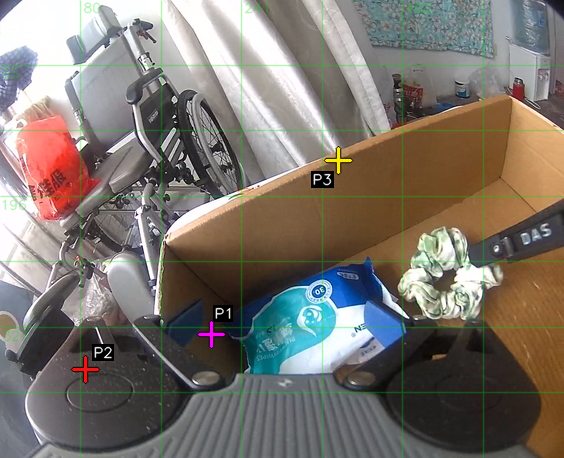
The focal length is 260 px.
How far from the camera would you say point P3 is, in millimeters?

186

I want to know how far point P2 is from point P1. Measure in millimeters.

159

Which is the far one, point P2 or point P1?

point P1

